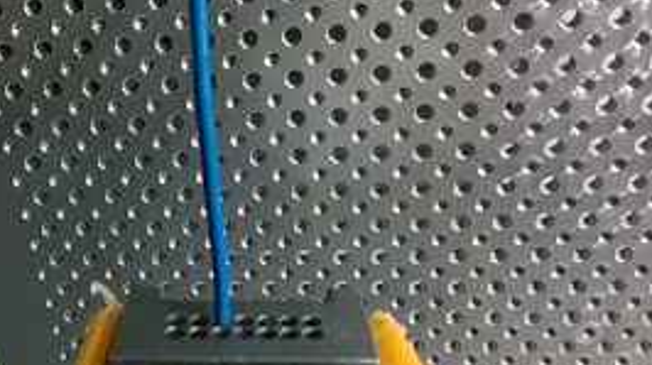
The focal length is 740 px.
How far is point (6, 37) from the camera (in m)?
0.355
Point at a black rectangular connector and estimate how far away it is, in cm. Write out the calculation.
Pixel: (241, 353)
Endpoints: (114, 346), (376, 355)
Size in the image = √((376 − 114)² + (355 − 346)²) = 262 px
Real size ≈ 4.0 cm
Depth = focal length × real size / size in the image = 740 × 4.0 / 262 = 11.3 cm
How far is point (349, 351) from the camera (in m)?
0.113
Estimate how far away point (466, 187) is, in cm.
36.8
